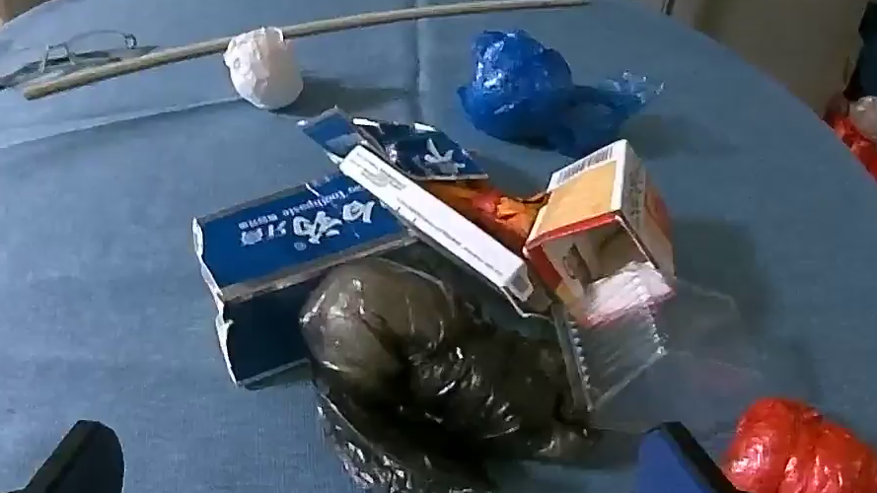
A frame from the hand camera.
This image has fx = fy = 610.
Input: What sign is the blue cloth at (x=82, y=366)'s horizontal offset from centre if rightward counts as positive, negative or positive?
Output: Negative.
Input: Want the white paper ball closer to the image centre? Push it from which side, left or right?
Output: Left.
Input: Which way, left or right, should you tell someone standing in front of the camera and facing it to turn so the blue toothpaste box at (x=279, y=247) is straight ahead?
Output: Right.
Input: Assuming x increases rightward, does the white paper ball have a smaller x-coordinate than the image's centre pixel?
Output: Yes.
Input: For someone looking through this camera's viewfinder, is the blue cloth at (x=82, y=366) on their left or right?
Output: Left.
